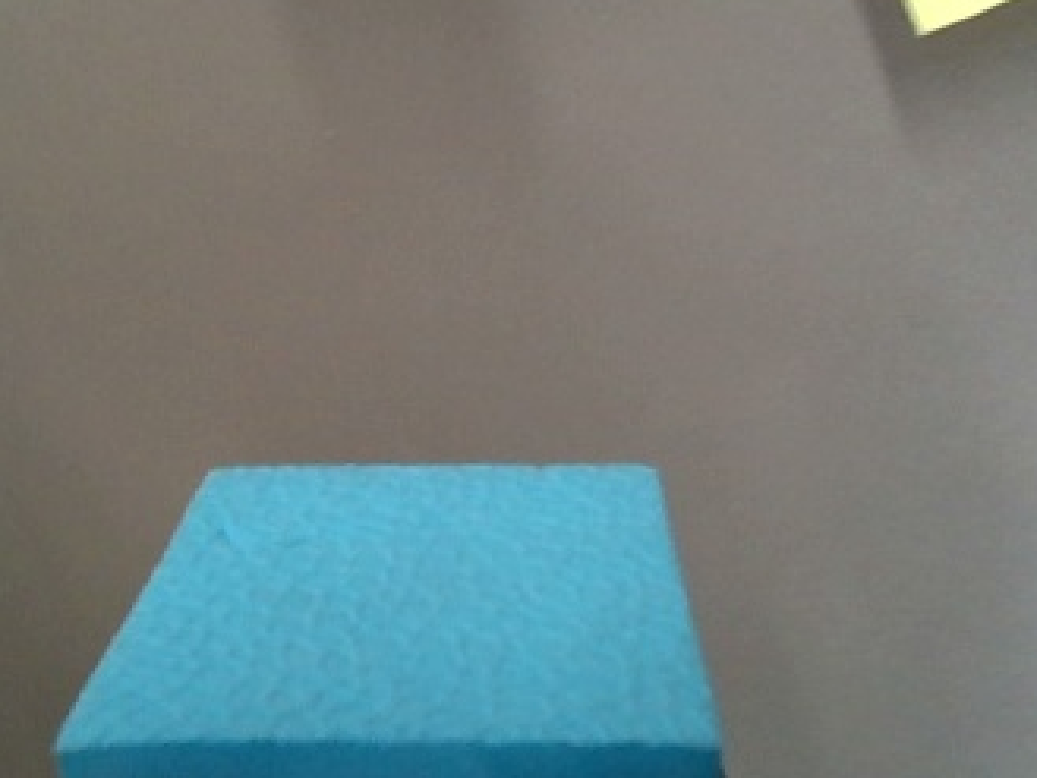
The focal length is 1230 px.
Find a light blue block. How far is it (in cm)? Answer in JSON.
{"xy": [389, 763], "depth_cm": 10.4}
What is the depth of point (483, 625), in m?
0.120
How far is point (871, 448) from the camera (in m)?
0.340
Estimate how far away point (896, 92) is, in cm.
31.0
